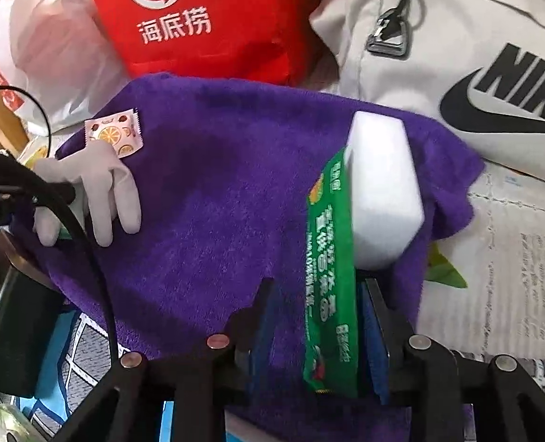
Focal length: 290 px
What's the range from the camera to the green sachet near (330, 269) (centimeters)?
13.1

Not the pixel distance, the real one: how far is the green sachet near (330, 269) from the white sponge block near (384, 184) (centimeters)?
4.7

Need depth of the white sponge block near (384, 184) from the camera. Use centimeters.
12.5

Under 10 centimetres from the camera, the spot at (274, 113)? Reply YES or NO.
NO.

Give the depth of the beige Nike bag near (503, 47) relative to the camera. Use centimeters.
11.8

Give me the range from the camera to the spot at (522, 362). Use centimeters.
10.4

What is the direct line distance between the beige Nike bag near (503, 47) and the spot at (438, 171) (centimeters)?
10.1

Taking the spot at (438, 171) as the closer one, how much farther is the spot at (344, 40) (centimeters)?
5.6

